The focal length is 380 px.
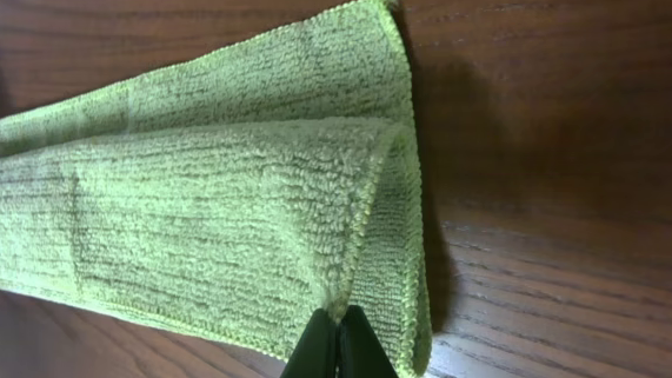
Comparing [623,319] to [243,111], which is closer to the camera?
[623,319]

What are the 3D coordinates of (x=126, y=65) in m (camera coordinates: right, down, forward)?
(-0.106, -0.062, 0.192)

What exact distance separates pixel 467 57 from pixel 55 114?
0.234 m

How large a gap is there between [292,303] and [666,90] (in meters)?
0.120

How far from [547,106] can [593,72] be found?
0.043 ft

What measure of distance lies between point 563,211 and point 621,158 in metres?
0.020

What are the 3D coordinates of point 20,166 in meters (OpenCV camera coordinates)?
(-0.167, -0.012, 0.199)

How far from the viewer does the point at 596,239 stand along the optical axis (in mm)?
105

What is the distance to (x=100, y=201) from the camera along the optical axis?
0.544 feet

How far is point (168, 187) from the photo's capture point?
5.62 inches

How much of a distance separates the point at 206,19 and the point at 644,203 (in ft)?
0.549

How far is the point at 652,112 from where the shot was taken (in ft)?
0.314

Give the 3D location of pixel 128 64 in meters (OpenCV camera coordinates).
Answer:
(-0.104, -0.063, 0.191)

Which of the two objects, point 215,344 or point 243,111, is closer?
point 243,111

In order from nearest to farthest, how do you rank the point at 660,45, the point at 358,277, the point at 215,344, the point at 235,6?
the point at 660,45 → the point at 358,277 → the point at 235,6 → the point at 215,344

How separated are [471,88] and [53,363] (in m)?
0.344

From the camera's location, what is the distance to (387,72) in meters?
0.125

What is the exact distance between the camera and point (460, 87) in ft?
0.384

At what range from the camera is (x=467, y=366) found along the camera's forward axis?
12.7cm

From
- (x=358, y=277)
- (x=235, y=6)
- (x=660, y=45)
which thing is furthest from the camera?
(x=235, y=6)

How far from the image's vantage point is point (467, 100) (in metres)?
0.117

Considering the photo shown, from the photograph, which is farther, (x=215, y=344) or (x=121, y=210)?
(x=215, y=344)

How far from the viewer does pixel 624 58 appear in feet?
0.318
